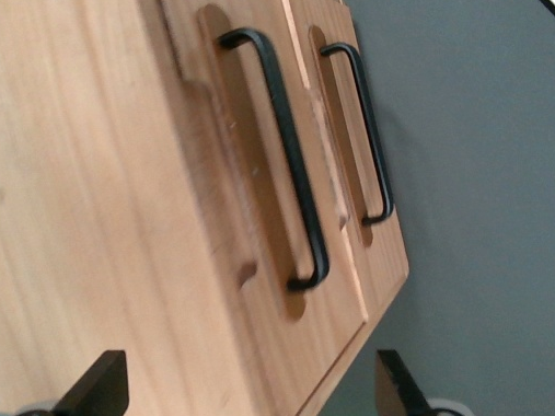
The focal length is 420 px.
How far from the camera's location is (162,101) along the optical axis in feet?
0.715

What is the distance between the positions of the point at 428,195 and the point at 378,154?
14.9 cm

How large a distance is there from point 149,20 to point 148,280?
0.484 ft

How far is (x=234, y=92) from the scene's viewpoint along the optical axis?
26.7cm

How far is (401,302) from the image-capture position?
546 mm

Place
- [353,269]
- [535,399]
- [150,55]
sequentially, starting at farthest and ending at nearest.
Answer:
[535,399], [353,269], [150,55]

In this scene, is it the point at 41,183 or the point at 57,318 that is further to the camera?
the point at 57,318

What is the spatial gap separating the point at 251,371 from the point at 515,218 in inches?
14.08

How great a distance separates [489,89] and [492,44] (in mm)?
44

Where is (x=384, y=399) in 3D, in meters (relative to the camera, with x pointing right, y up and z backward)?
(0.032, -0.057, -0.124)

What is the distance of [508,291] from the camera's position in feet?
1.563

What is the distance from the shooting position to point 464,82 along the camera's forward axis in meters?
0.450

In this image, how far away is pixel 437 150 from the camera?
481mm

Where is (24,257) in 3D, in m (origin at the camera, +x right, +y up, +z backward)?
(-0.199, -0.039, -0.327)

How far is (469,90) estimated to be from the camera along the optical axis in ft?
1.474

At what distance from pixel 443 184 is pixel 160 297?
359 millimetres

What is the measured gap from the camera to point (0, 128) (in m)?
0.302

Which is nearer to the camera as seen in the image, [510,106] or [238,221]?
[238,221]

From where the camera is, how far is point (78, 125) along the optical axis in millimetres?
257

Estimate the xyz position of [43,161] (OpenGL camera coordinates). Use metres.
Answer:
(-0.159, 0.032, -0.284)

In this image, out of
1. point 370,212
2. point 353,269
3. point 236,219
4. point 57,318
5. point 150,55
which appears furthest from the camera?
point 370,212

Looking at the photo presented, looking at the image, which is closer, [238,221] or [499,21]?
[238,221]

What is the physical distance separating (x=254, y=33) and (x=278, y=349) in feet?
0.631
